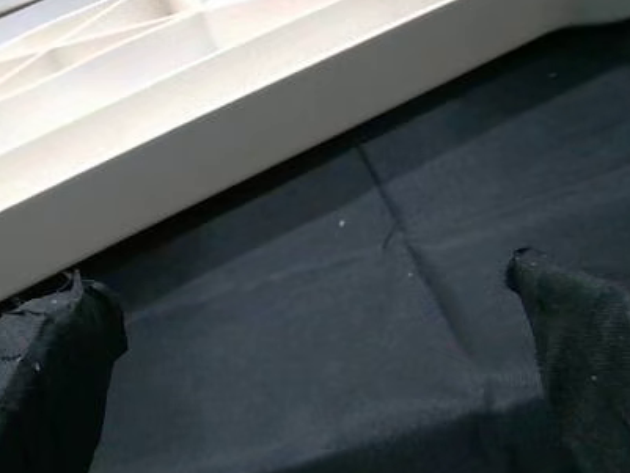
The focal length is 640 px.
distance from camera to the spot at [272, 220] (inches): 8.0
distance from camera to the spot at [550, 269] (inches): 3.8
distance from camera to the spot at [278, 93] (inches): 8.2
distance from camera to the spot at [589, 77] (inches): 8.6
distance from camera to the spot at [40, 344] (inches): 3.0
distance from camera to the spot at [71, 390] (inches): 3.2
